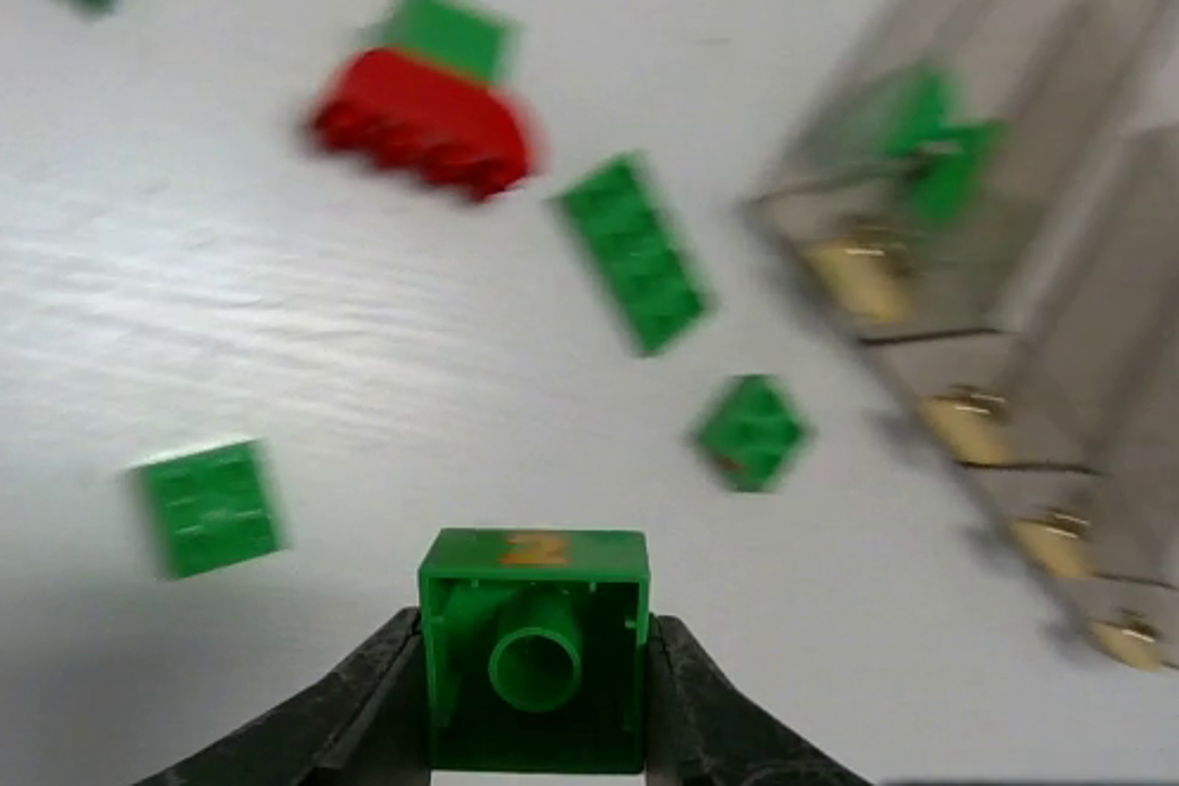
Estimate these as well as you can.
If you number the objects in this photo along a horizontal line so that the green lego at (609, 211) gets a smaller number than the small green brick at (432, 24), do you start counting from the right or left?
right

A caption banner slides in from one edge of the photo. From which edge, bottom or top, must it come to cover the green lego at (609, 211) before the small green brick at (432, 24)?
bottom

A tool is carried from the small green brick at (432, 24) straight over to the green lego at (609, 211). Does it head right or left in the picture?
right

